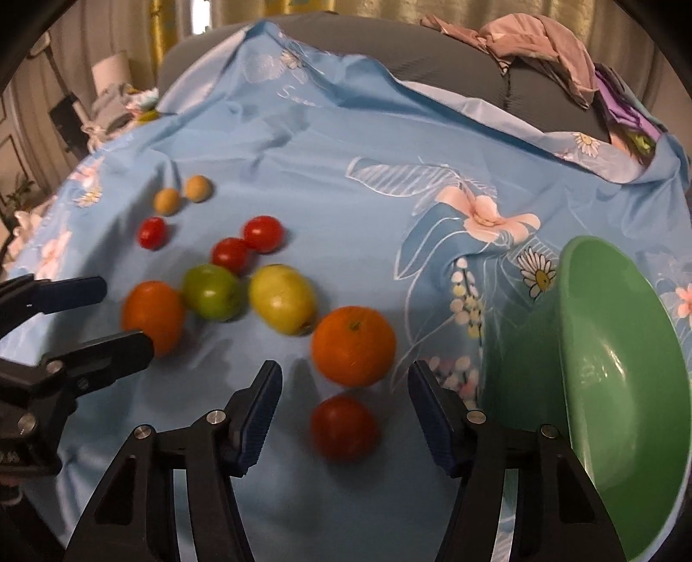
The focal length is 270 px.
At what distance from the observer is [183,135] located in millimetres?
296

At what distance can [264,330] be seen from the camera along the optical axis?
0.15 metres

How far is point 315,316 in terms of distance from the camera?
0.471 feet

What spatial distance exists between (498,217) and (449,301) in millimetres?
140

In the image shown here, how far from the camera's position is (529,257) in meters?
0.20

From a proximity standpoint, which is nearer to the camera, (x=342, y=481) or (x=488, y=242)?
(x=342, y=481)

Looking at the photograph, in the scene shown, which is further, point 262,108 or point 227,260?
point 262,108

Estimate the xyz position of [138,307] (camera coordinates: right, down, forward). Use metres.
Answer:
(-0.112, 0.006, 0.113)

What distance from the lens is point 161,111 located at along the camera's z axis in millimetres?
384

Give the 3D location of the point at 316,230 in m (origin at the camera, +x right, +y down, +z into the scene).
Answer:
(-0.022, -0.051, 0.200)

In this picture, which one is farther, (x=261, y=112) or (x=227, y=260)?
(x=261, y=112)

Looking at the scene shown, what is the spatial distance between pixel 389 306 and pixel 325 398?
0.07 meters

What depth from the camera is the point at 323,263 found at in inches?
7.27

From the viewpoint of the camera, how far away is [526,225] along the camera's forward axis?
7.10 inches

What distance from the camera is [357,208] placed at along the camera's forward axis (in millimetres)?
211

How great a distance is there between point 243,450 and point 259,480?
0.203ft

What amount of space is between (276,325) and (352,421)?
0.210ft
